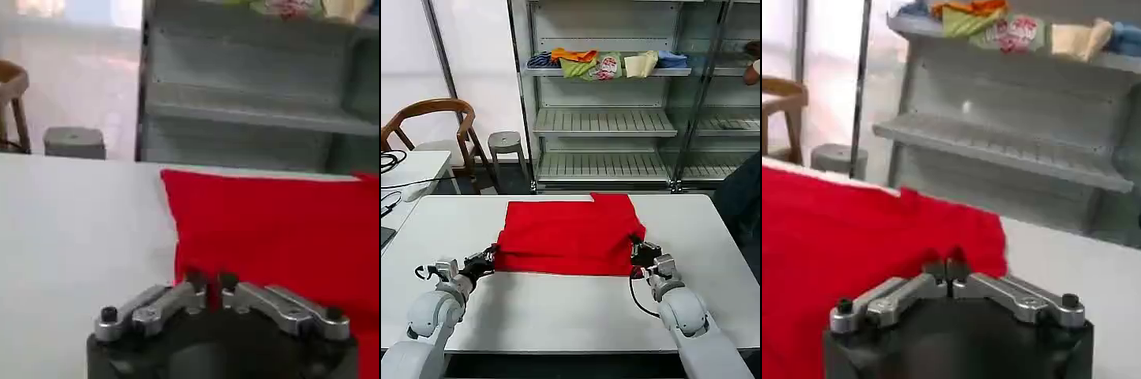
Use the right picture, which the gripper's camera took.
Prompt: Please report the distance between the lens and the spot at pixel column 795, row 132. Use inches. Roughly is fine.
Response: 61 in

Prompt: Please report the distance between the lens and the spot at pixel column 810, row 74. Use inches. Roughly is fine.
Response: 73 in

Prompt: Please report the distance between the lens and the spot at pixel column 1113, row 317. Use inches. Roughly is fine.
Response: 13 in

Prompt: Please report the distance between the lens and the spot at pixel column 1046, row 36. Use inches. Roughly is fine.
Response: 41 in

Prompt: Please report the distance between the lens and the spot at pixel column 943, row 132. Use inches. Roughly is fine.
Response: 51 in

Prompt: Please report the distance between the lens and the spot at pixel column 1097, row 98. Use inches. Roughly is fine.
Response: 54 in

